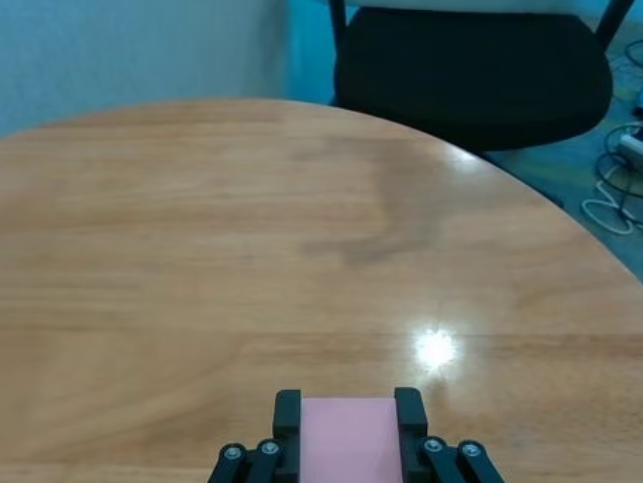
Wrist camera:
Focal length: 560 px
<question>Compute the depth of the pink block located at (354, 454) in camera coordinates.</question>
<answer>The distance between the camera and the pink block located at (354, 454) comes out to 15.5 centimeters.</answer>
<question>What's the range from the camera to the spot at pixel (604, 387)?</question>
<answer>The estimated depth of the spot at pixel (604, 387) from the camera is 27.5 centimeters.</answer>
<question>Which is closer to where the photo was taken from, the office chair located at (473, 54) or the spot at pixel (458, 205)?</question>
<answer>Of the spot at pixel (458, 205) and the office chair located at (473, 54), the one nearer the lens is the spot at pixel (458, 205).</answer>
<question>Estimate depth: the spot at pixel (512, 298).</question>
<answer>Along the camera's viewing axis, the spot at pixel (512, 298) is 31.4 centimeters out.</answer>
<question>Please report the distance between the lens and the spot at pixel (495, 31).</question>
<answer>The z-distance from the camera to the spot at pixel (495, 31) is 121.0 centimeters.</answer>
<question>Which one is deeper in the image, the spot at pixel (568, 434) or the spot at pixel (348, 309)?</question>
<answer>Between the spot at pixel (568, 434) and the spot at pixel (348, 309), the one that lies farther from the camera is the spot at pixel (348, 309).</answer>
